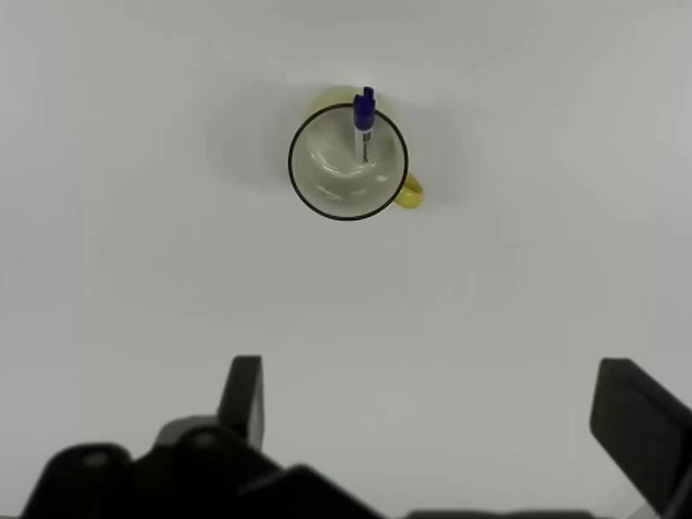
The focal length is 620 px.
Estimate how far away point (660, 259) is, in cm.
62.3
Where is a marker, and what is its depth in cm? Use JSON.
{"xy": [364, 118], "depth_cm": 44.6}
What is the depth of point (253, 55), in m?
0.53
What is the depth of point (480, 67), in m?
0.53
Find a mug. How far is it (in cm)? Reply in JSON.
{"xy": [322, 156], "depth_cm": 54.8}
